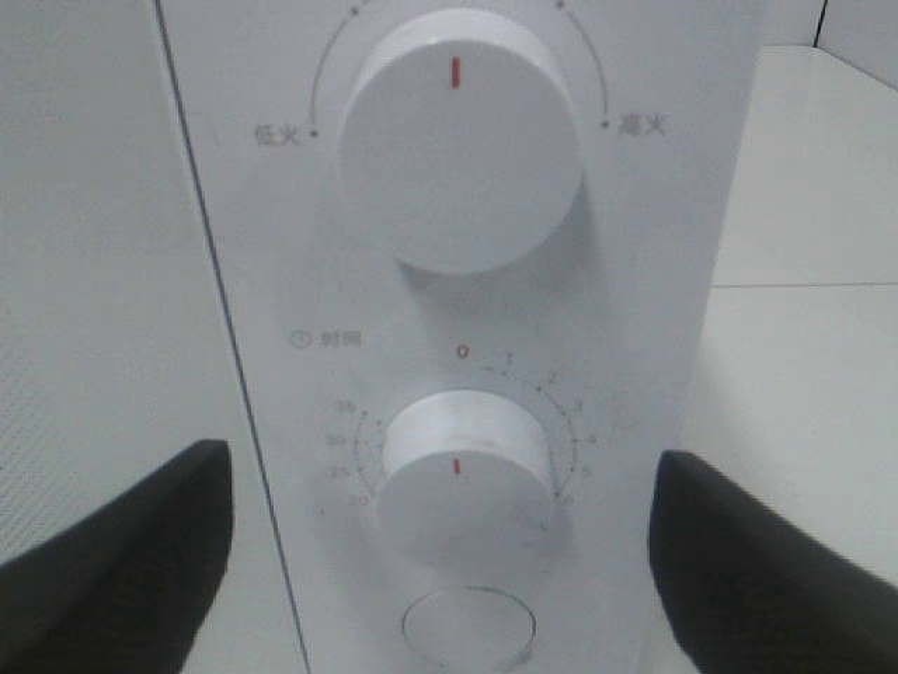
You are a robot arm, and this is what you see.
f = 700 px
- The round button closer than 5 cm to the fingertips? Answer yes or no.
= No.
